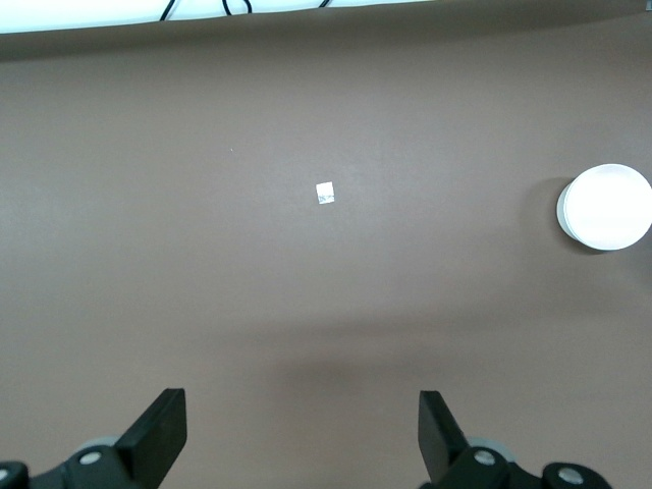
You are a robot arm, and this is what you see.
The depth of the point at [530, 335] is 598 mm.
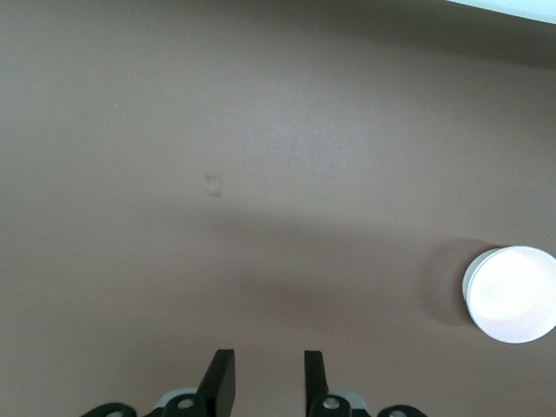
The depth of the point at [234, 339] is 527 mm.
